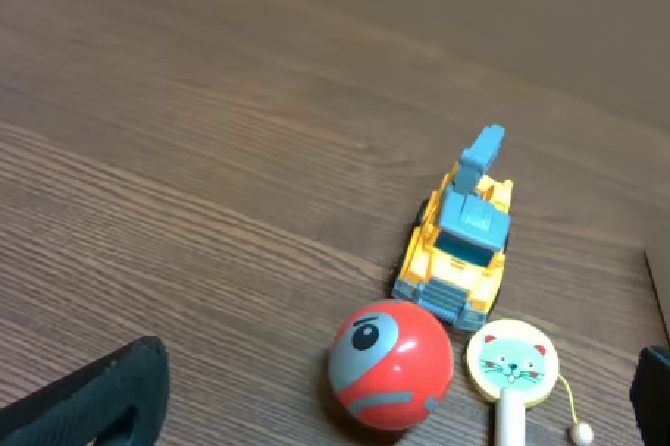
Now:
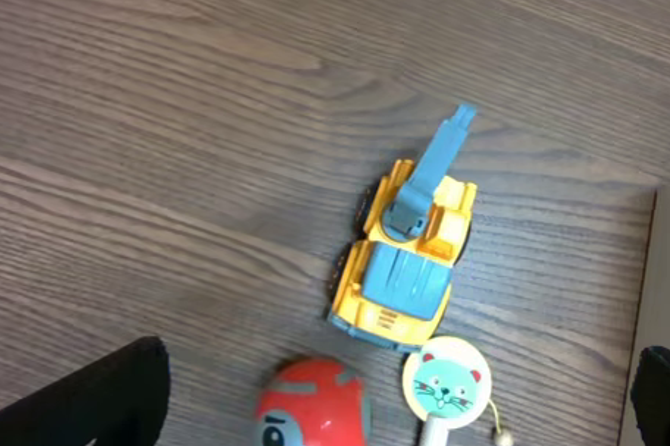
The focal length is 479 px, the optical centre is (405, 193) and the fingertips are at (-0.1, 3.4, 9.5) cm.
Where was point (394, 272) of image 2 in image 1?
[465, 208]
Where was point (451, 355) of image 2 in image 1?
[512, 334]
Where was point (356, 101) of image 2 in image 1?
[396, 170]
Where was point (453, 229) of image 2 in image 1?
[502, 195]
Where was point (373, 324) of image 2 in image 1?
[446, 270]
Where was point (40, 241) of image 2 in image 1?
[121, 221]
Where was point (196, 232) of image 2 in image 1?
[264, 232]
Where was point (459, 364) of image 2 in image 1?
[521, 341]
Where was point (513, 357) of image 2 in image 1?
[568, 363]
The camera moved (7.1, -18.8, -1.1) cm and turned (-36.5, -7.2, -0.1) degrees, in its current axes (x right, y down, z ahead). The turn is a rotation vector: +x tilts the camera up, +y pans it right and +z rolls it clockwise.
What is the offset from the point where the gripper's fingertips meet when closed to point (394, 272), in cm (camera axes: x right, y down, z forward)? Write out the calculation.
Match in image 1: (465, 208)
Lens distortion: small
Without the rotation = (465, 208) rotated by (36.5, 7.2, 0.1) degrees = (550, -144)
Parallax in y = -144 − 272 = -416 px
Pixels from centre = -144 − 193 = -337 px
Depth = (focal length × move down − pixels from centre × move ahead) ÷ parallax = (479 × (-18.8) − (-337) × (-1.1)) ÷ (-416) = (-9005.2 − 370.7) ÷ (-416) = -9375.9 ÷ (-416) = 22.5 cm
Right of the camera = (x − centre x) × depth ÷ focal length = (394 − 405) × 22.5 ÷ 479 = -0.5 cm
Down from the camera = (y − centre y) × depth ÷ focal length = (272 − 193) × 22.5 ÷ 479 = 3.7 cm
From the fingertips = (right, down, depth) − fingertips = (-0.5, 3.7, 22.5) − (-0.1, 3.4, 9.5) = (-0.4, 0.3, 13.0) cm
Would the fingertips close on that exact spot? no
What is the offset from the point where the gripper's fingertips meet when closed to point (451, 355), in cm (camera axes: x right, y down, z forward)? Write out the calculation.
Match in image 1: (512, 334)
Lens distortion: small
Without the rotation = (512, 334) rotated by (36.5, 7.2, 0.1) degrees = (582, 17)
Parallax in y = 17 − 355 = -338 px
Pixels from centre = 17 − 193 = -176 px
Depth = (focal length × move down − pixels from centre × move ahead) ÷ parallax = (479 × (-18.8) − (-176) × (-1.1)) ÷ (-338) = (-9005.2 − 193.6) ÷ (-338) = -9198.8 ÷ (-338) = 27.2 cm
Right of the camera = (x − centre x) × depth ÷ focal length = (451 − 405) × 27.2 ÷ 479 = 2.6 cm
Down from the camera = (y − centre y) × depth ÷ focal length = (355 − 193) × 27.2 ÷ 479 = 9.2 cm
From the fingertips = (right, down, depth) − fingertips = (2.6, 9.2, 27.2) − (-0.1, 3.4, 9.5) = (2.7, 5.8, 17.7) cm
Would the fingertips close on that exact spot? no
